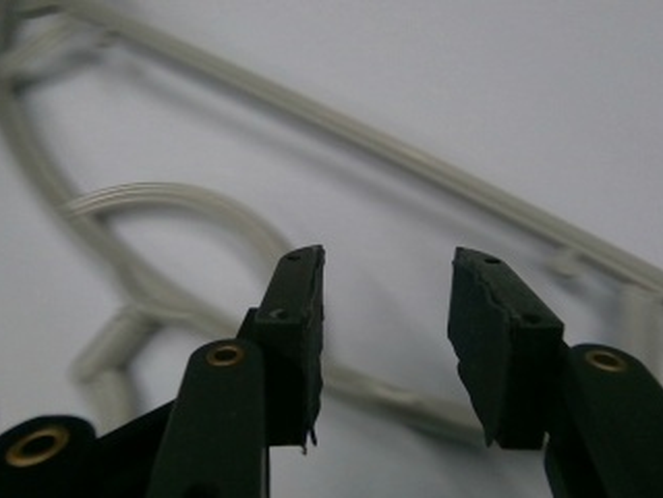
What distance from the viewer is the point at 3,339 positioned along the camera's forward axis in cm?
16.8

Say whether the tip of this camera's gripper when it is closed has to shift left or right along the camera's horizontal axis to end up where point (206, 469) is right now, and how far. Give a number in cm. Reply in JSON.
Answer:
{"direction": "left", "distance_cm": 2.6}

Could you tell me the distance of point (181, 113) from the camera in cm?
22.2

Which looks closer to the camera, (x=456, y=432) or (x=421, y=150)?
(x=456, y=432)

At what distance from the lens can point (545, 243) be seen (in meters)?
0.170

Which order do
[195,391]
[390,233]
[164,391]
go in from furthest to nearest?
1. [390,233]
2. [164,391]
3. [195,391]

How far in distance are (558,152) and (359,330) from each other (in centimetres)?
11.8

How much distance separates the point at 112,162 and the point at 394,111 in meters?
0.133

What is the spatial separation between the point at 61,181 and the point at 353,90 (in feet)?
0.465

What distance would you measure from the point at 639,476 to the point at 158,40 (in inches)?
11.05

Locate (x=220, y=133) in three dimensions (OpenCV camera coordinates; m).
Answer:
(-0.052, -0.054, 0.212)

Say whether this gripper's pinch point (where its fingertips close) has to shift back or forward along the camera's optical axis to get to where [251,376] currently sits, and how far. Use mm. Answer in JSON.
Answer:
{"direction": "back", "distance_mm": 45}

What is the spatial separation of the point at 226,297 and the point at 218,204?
44 mm

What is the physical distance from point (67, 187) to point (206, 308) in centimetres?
9.4

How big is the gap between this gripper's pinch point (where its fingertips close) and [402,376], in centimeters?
5.3

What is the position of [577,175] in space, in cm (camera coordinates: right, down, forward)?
(10.3, -3.1, 18.5)

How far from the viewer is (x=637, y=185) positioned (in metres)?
0.180

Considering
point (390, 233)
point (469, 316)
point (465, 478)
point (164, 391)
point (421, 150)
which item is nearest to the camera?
point (469, 316)

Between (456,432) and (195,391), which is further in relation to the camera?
(456,432)

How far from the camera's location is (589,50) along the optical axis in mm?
223

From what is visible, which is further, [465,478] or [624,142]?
[624,142]

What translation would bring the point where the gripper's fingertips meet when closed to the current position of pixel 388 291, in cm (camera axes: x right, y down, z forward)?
(0.9, 0.9, 5.3)

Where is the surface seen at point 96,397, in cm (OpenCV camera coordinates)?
(-8.0, 5.0, 15.4)

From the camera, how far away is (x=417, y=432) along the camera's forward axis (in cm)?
14.0

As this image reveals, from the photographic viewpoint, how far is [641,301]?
0.155 metres

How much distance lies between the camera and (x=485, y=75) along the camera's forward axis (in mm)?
218

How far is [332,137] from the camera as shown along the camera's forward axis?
205 millimetres
